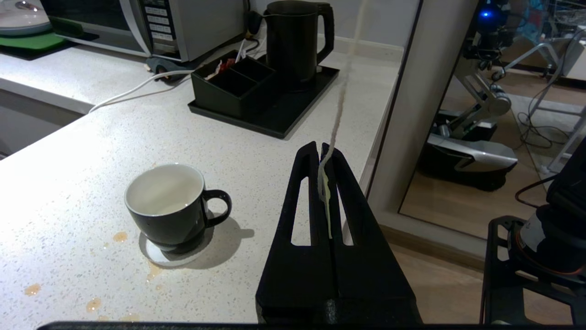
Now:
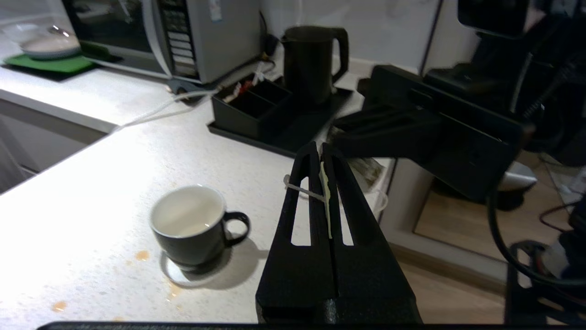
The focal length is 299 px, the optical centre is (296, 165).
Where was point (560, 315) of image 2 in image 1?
[535, 286]
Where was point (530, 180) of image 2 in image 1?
[511, 160]
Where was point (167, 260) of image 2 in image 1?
[146, 241]
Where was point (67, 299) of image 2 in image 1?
[41, 282]
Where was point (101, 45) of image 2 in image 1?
[74, 21]
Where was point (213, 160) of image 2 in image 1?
[194, 140]
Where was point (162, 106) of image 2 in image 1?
[140, 85]
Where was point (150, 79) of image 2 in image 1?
[128, 57]
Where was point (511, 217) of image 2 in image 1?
[492, 197]
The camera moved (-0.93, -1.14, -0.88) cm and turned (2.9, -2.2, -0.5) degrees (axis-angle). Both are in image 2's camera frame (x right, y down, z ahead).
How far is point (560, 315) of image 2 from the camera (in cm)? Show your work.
Same point in image 1: (535, 286)
Lens distortion: small
With the camera's turn undone = (535, 286) rotated by (-2.9, 2.2, 0.5) degrees = (559, 311)
Shift in y = 311 - 315 = -4 px, too small to triangulate
Depth by eye ≈ 42.7 cm
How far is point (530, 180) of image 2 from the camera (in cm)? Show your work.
Same point in image 1: (511, 160)
Lens distortion: small
With the camera's turn undone = (511, 160) rotated by (-2.9, 2.2, 0.5) degrees = (529, 177)
Shift in y = 177 - 180 = -3 px, too small to triangulate
Depth by eye ≈ 142.6 cm
